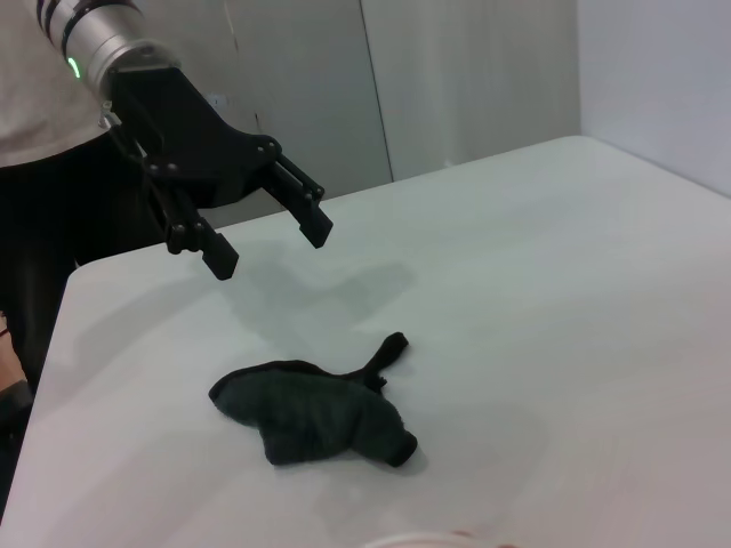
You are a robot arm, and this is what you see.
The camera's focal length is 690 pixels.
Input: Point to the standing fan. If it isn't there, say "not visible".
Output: not visible
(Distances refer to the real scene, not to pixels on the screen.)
Input: How far from the spot at <506, 98> is the spot at <7, 262>?
Output: It comes to 0.930 m.
Input: Which of the spot at <102, 217> and the spot at <539, 184> is the camera farther from?
Output: The spot at <102, 217>.
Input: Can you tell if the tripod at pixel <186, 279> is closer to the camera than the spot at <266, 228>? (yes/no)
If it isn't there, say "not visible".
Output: not visible
